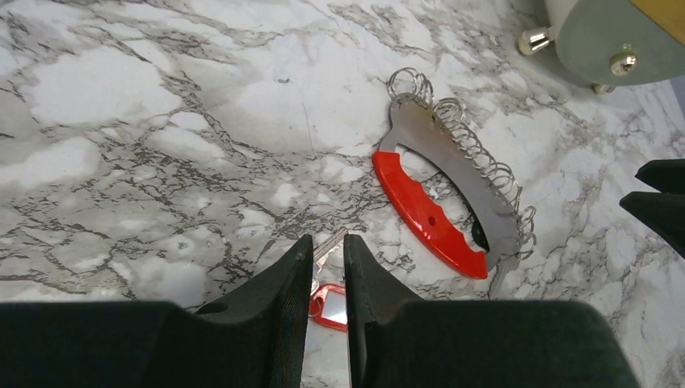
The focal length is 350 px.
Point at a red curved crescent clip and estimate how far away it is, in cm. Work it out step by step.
Position in the image: (422, 213)
Endpoints: (373, 155), (479, 278)
Size in the image = √((479 - 373)² + (278 - 155)²) = 162 px
Real size ≈ 11.2 cm
Depth = focal length · real size / size in the image = 350 · 11.2 / 162 = 24.2 cm
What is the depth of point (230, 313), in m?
0.07
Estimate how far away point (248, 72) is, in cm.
20.1
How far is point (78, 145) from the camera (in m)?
0.15
